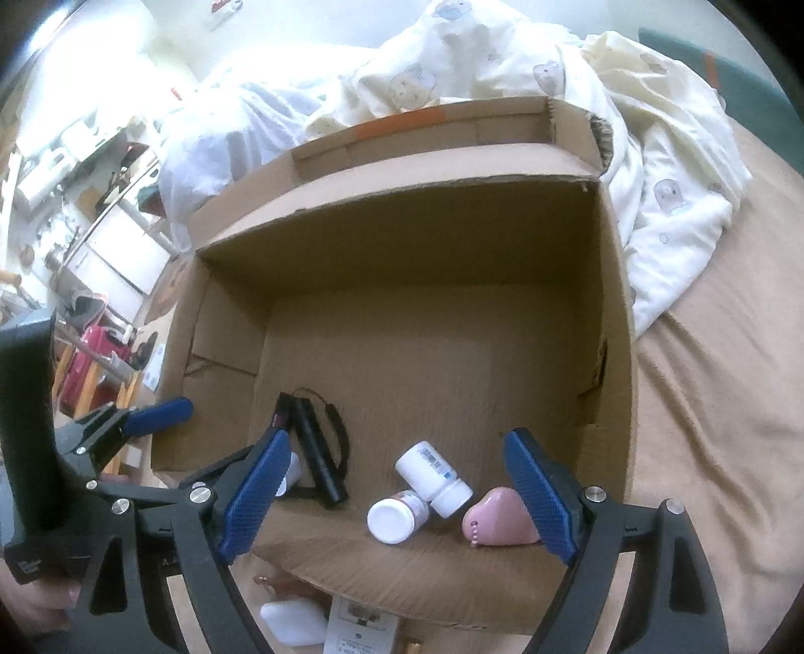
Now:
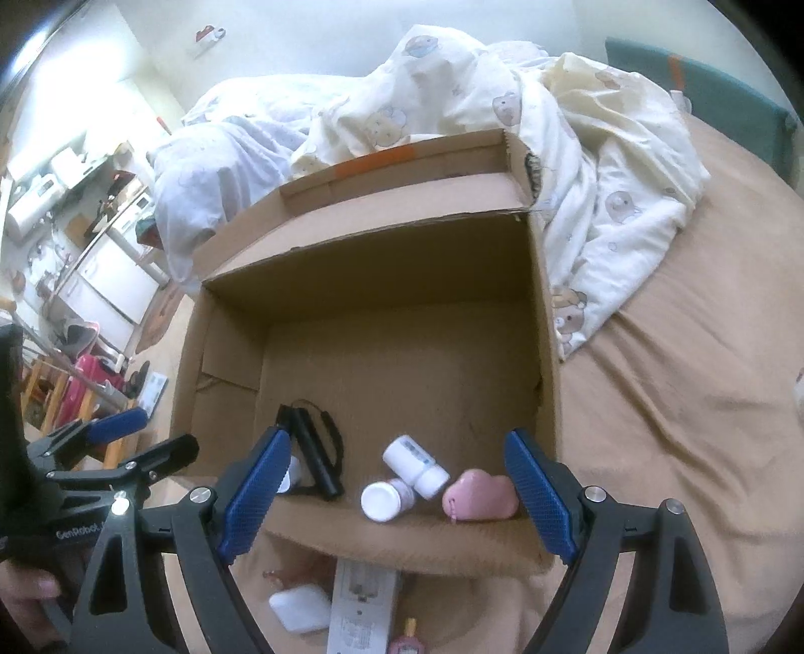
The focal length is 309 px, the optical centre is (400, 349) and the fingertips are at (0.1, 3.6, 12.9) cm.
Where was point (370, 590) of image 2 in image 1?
[372, 613]
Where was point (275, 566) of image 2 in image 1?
[268, 572]
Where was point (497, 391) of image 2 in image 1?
[535, 394]
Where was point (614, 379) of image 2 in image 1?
[659, 388]
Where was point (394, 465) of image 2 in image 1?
[409, 476]
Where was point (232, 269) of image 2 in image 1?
[230, 235]
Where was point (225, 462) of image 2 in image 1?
[219, 456]
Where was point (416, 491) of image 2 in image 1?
[432, 508]
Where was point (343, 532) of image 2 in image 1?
[345, 553]
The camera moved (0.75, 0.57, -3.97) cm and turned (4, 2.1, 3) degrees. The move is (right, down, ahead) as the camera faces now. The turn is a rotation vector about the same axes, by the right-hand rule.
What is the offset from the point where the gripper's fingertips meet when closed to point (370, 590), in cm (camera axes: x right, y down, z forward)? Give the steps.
Match in image 1: (372, 613)
Lens distortion: too large to triangulate
Depth by eye ≈ 16.4 cm
Right of the camera ≈ -2.1 cm
Down from the camera ≈ 16.5 cm
From the fingertips = (right, down, depth) − fingertips = (-2.1, 16.5, 16.4) − (0.1, 3.6, 12.9) = (-2.2, 12.9, 3.5) cm
Is that point where the fingertips would close? no
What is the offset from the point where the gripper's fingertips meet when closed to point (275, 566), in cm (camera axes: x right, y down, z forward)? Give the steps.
Match in image 1: (268, 572)
Lens distortion: too large to triangulate
Depth by eye ≈ 20.9 cm
Right of the camera ≈ -11.1 cm
Down from the camera ≈ 19.2 cm
From the fingertips = (right, down, depth) − fingertips = (-11.1, 19.2, 20.9) − (0.1, 3.6, 12.9) = (-11.2, 15.6, 8.0) cm
Is that point where the fingertips would close? no
